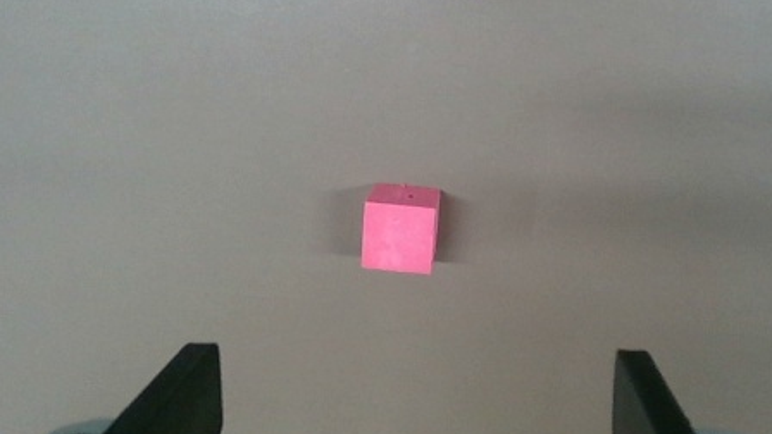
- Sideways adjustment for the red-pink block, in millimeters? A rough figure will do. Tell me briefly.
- Estimate: 41mm to the left.
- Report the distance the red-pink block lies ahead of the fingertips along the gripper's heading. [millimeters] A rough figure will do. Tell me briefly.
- Estimated 390mm.
